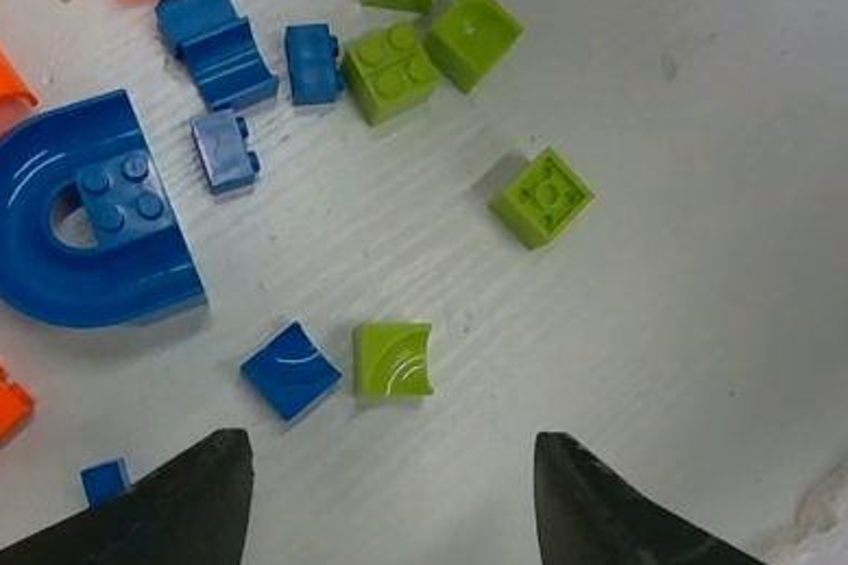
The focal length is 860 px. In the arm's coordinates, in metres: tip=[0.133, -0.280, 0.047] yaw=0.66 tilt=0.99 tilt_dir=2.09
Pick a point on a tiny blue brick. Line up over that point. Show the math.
Tiny blue brick: pixel (288, 371)
Going straight down, the gripper lands at: (370, 446)
Gap right in the picture ≈ -0.019 m
Gap up in the picture ≈ 0.016 m
Picture right, in the arm's axes = (cos(yaw), sin(yaw)) = (cos(0.66), sin(0.66)) = (0.790, 0.613)
Picture up, in the arm's axes = (-sin(yaw), cos(yaw)) = (-0.613, 0.790)
Move = gap right × picture right + gap up × picture up = -0.019 × (0.790, 0.613) + 0.016 × (-0.613, 0.790) = (-0.025, 0.001) m
Target = tip + move = (0.133, -0.280) + (-0.025, 0.001) = (0.108, -0.279) m
Length of the move = √((-0.025)² + 0.001²) = 0.025 m
Lined up already (within 0.02 m)? 0.025 ≥ 0.02, so no
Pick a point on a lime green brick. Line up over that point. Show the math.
Lime green brick: pixel (546, 197)
Going straight down, the gripper lands at: (370, 446)
Gap right in the picture ≈ 0.039 m
Gap up in the picture ≈ 0.056 m
Picture right, in the arm's axes = (cos(yaw), sin(yaw)) = (cos(0.66), sin(0.66)) = (0.790, 0.613)
Picture up, in the arm's axes = (-sin(yaw), cos(yaw)) = (-0.613, 0.790)
Move = gap right × picture right + gap up × picture up = 0.039 × (0.790, 0.613) + 0.056 × (-0.613, 0.790) = (-0.004, 0.068) m
Target = tip + move = (0.133, -0.280) + (-0.004, 0.068) = (0.129, -0.212) m
Length of the move = √((-0.004)² + 0.068²) = 0.068 m
Lined up already (within 0.02 m)? 0.068 ≥ 0.02, so no
